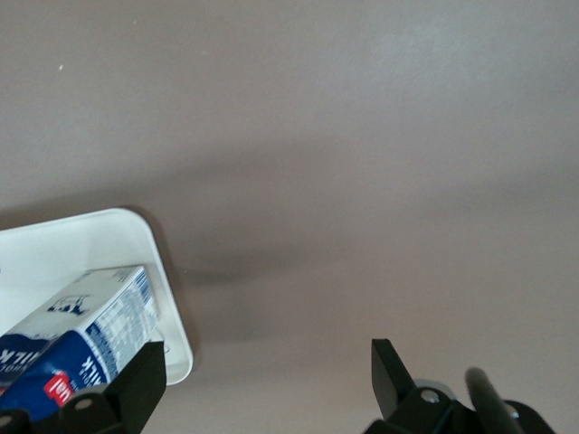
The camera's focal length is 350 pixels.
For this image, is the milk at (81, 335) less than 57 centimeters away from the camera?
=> Yes
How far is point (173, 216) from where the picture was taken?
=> 36.7 centimeters
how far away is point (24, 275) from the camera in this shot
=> 38.9 centimeters
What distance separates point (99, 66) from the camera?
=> 32.7 centimeters
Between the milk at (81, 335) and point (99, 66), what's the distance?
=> 24.3 centimeters
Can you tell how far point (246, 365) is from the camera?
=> 41.8 centimeters
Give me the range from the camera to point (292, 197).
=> 35.5 centimeters
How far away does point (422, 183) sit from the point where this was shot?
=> 34.5 centimeters
